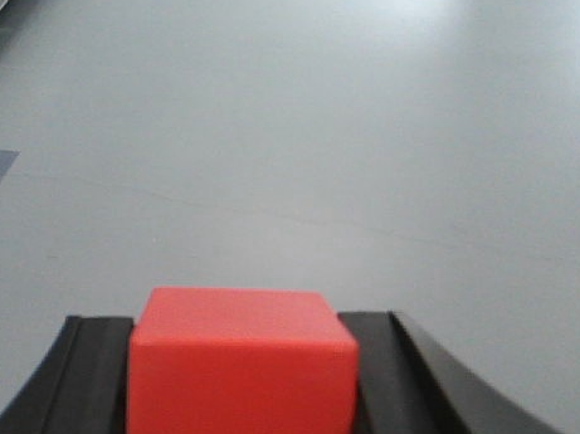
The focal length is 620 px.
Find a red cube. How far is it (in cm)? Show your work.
Pixel: (242, 403)
Edge pixels: (127, 398), (356, 398)
Apparent size = 356 - 127 = 229 px
Real size ≈ 3.5 cm
Distance = focal length × real size / apparent size = 620 × 3.5 / 229 = 9.5 cm
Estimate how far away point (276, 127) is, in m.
1.64
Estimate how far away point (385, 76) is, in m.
1.74
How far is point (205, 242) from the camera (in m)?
1.40
